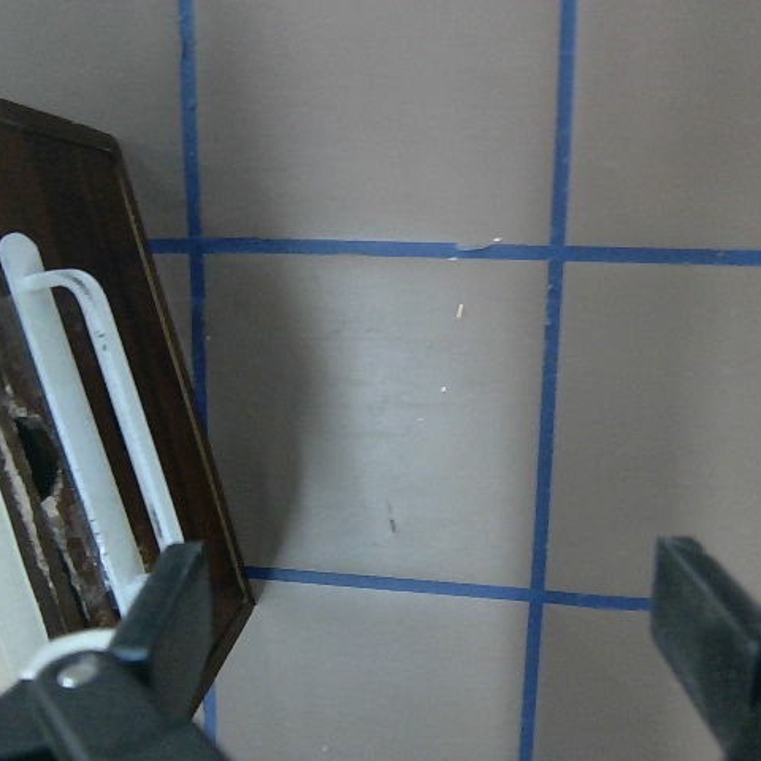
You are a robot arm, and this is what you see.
Where does the handle sit laterally compared with the fingertips (mm)?
=> 174 millimeters left
What is the projected distance from the fingertips to the handle along the approach direction (mm)?
=> 190 millimeters
Is the handle higher or lower than the gripper's aim point in the wrist camera, and by what distance (mm)?
=> 44 millimeters up
